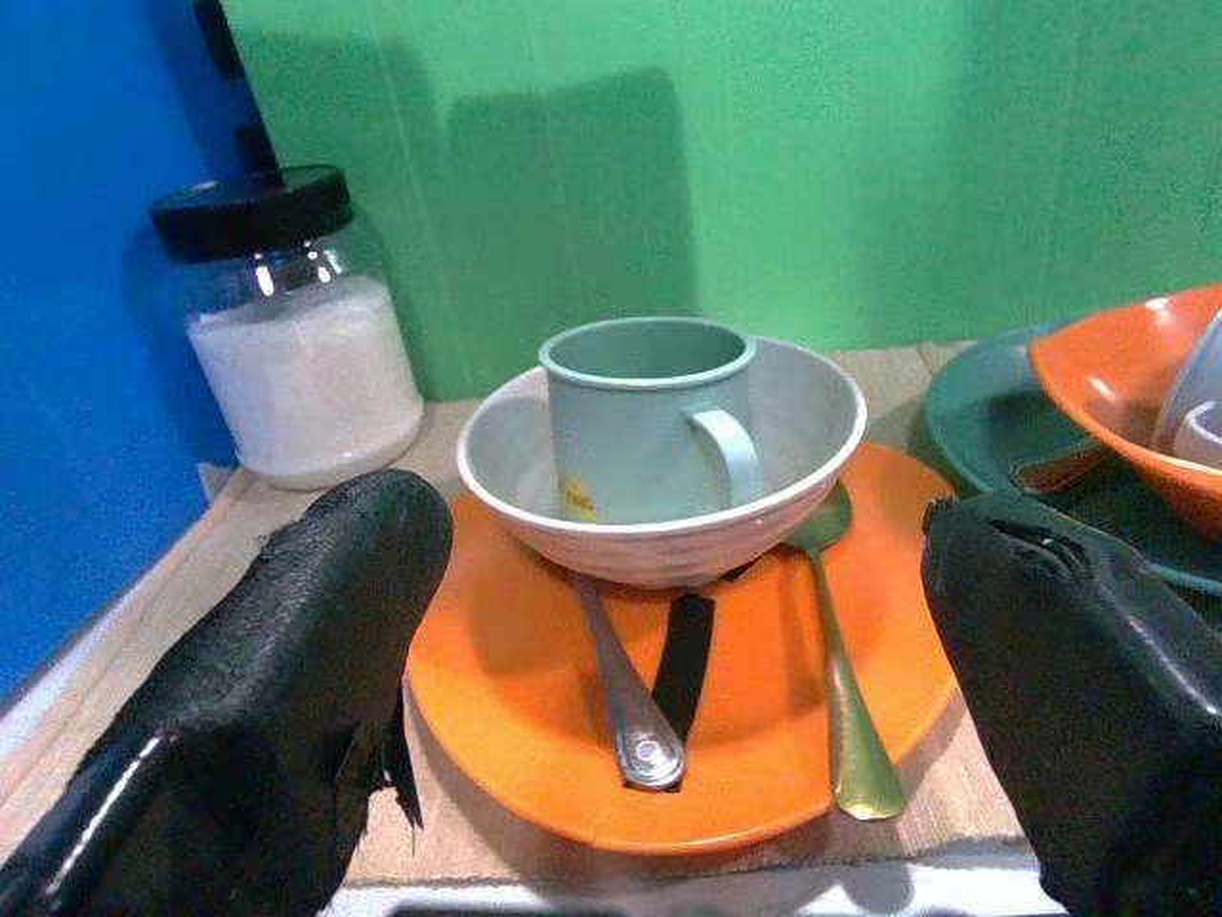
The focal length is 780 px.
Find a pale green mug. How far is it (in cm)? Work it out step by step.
Position in the image: (646, 392)
Endpoints: (552, 425), (749, 413)
Size in the image = sqrt((749 - 552)^2 + (425 - 413)^2) = 197 px
Actual size ≈ 7.2 cm
Distance from the camera = focal length * actual size / size in the image = 780 * 7.2 / 197 = 28.5 cm
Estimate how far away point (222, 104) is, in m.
0.441
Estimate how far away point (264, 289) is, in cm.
38.2
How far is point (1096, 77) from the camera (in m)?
0.404
